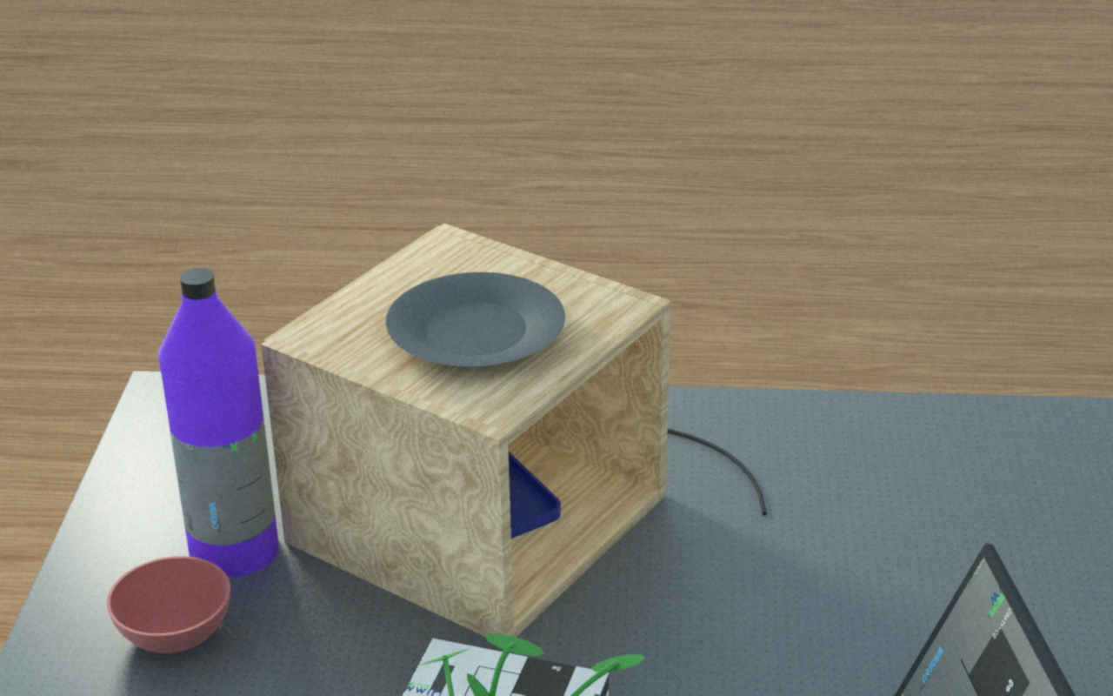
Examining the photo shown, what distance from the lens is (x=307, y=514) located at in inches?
70.61

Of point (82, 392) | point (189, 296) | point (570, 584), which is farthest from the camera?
point (82, 392)

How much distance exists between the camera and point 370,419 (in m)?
1.669

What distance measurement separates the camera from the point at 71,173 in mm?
4434

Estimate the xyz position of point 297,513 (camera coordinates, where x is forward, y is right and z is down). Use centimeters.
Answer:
(180.2, -25.1, 16.0)

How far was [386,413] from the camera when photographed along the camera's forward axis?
1652 millimetres

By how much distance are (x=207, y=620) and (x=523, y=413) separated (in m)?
0.346

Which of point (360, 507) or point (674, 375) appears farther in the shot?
point (674, 375)

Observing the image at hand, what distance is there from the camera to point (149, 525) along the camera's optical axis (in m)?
1.863

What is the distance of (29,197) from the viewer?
14.226ft

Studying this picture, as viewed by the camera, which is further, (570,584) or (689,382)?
(689,382)

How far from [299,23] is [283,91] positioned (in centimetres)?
44.5

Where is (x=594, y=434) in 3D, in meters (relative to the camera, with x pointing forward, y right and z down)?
(1.895, 0.039, 0.088)

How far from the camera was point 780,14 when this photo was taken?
519.1 centimetres

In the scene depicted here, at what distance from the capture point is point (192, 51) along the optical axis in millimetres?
5028

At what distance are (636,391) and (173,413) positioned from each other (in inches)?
17.64

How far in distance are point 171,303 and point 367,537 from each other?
2.280 m
